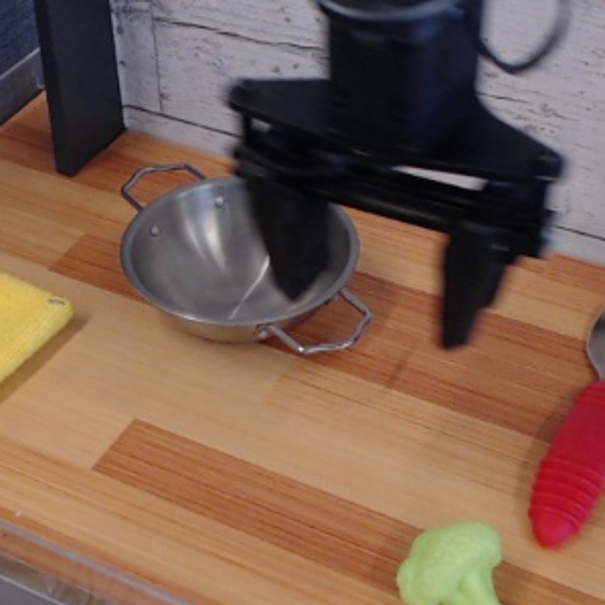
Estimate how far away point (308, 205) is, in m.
0.380
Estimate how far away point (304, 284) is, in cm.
39.8
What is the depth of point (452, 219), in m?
0.353
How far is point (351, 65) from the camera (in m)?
0.325
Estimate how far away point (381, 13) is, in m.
0.302
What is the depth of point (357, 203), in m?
0.366
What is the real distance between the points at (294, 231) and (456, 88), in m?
0.065
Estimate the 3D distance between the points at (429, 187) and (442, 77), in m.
0.035
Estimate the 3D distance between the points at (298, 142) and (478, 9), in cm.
6.4
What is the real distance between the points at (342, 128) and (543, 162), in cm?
5.6
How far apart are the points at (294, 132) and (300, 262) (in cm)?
4.2
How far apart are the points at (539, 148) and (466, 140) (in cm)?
2.0
